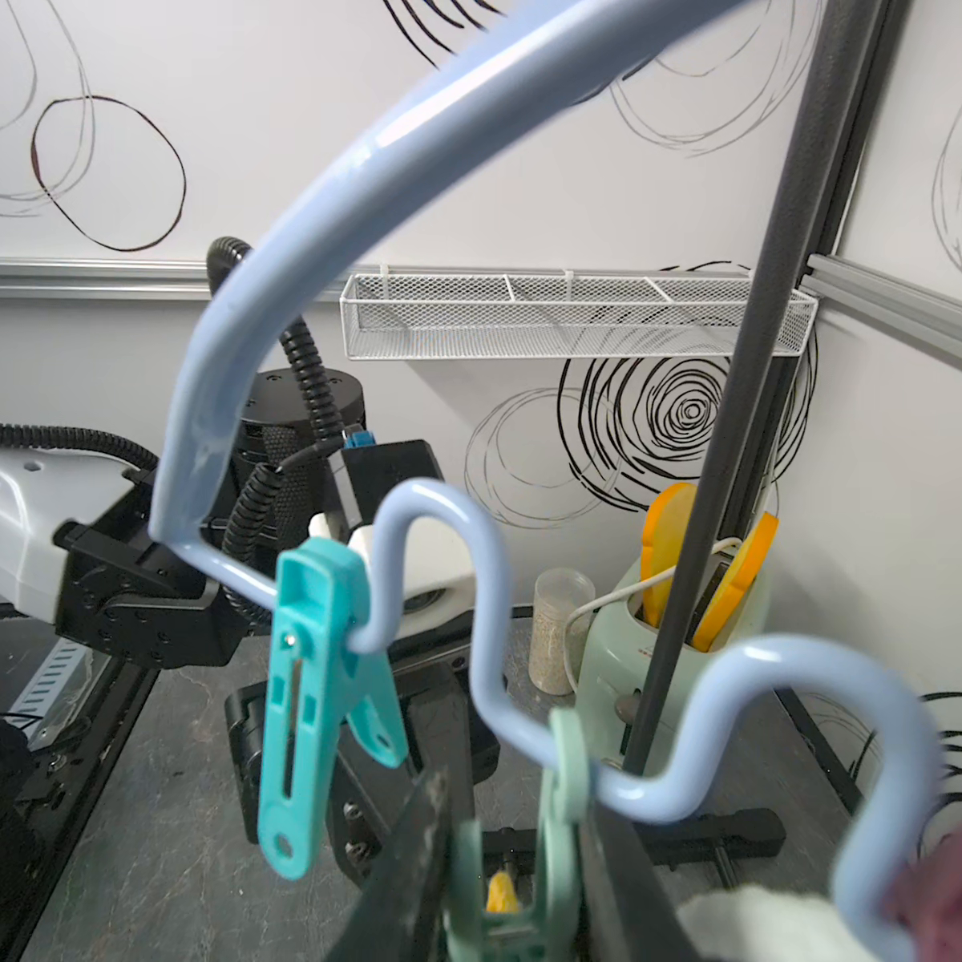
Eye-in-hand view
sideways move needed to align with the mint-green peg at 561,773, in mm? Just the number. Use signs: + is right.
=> 7
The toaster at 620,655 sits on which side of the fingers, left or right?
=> right
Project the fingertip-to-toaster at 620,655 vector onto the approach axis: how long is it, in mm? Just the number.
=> 281
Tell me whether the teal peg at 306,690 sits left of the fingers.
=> Yep.
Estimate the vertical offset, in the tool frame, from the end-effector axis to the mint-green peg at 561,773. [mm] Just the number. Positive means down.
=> -14
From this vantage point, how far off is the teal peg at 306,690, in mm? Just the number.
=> 89
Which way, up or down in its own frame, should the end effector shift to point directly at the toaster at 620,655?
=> down
